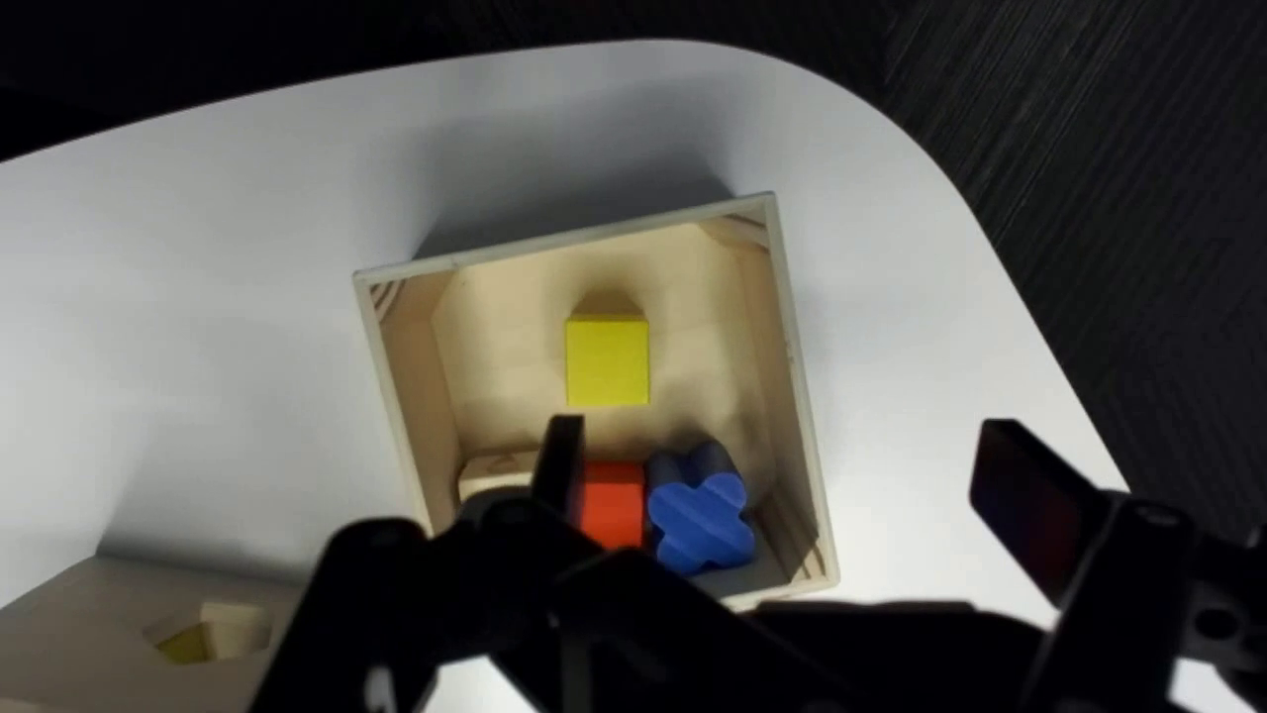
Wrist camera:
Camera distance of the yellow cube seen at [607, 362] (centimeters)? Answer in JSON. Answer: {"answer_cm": 26}
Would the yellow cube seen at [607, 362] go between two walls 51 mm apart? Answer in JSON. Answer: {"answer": true}
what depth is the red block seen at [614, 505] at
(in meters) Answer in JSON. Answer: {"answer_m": 0.27}
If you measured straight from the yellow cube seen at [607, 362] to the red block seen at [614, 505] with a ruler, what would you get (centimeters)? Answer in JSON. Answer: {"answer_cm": 5}
